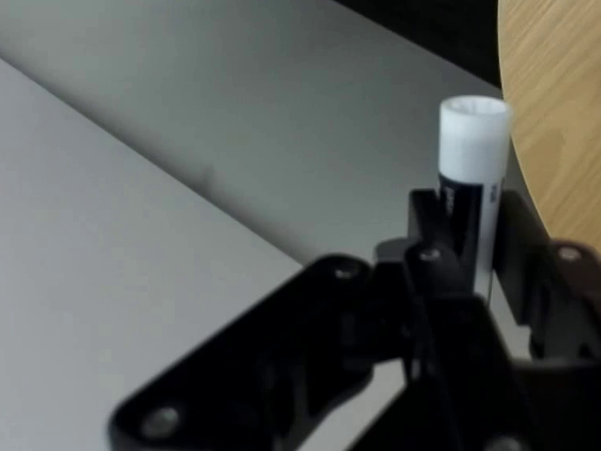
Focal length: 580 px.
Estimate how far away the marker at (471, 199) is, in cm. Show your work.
Actual size ≈ 4.5 cm
Edge pixels: (468, 267), (477, 95)
Size in pixels = √((477 − 468)² + (267 − 95)²) = 172 px
Depth = focal length × actual size / size in pixels = 580 × 4.5 / 172 = 15.2 cm
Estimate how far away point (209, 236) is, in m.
0.449
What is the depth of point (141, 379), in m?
0.328
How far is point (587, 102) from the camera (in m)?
0.450
